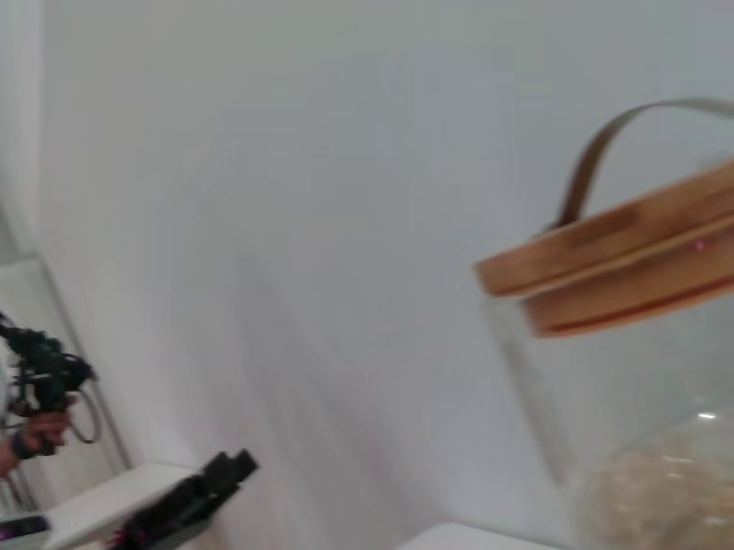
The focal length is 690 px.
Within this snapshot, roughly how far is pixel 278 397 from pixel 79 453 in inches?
101.98

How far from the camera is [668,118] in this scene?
44.8 centimetres

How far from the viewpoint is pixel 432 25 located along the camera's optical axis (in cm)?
60.4

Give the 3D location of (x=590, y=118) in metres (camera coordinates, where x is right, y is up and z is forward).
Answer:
(0.153, 0.113, 0.498)

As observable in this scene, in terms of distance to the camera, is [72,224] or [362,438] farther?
[72,224]

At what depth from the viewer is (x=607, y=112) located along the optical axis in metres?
0.484

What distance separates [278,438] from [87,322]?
1899 mm

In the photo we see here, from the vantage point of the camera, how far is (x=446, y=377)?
0.769 metres

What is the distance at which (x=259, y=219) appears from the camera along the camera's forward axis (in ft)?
3.515

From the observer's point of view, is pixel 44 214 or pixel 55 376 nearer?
pixel 55 376

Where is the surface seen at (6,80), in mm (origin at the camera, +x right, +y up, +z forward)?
(-1368, 728, 2600)

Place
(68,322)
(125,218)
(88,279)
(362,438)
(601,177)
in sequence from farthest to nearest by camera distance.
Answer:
(68,322) → (88,279) → (125,218) → (362,438) → (601,177)

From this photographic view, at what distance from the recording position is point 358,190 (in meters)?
0.798

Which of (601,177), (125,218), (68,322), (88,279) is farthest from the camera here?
(68,322)

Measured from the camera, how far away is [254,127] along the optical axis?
979 mm

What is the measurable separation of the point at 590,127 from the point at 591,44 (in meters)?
0.057

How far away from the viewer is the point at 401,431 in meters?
0.900

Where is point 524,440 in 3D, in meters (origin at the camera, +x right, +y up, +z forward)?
(0.148, -0.162, 0.689)

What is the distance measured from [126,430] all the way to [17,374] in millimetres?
2151

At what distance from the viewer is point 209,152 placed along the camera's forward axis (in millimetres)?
1156

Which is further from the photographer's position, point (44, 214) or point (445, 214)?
point (44, 214)

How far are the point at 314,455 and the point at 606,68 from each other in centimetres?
89.7
